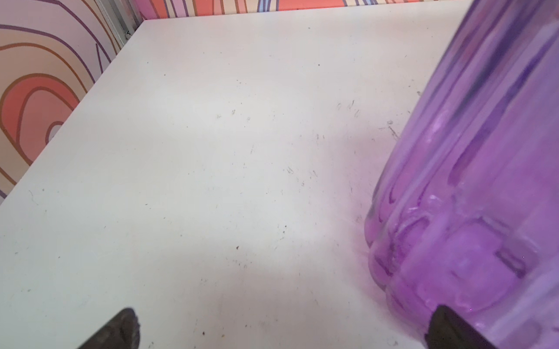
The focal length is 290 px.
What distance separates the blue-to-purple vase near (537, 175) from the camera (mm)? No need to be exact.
65
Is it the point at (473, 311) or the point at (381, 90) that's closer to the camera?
point at (473, 311)
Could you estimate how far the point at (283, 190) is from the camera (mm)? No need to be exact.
208
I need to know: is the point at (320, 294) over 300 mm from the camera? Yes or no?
no
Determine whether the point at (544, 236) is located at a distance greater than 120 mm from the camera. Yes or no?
no
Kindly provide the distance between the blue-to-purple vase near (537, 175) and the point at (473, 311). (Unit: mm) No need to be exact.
60
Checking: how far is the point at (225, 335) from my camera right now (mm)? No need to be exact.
159
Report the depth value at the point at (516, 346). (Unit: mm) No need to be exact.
103
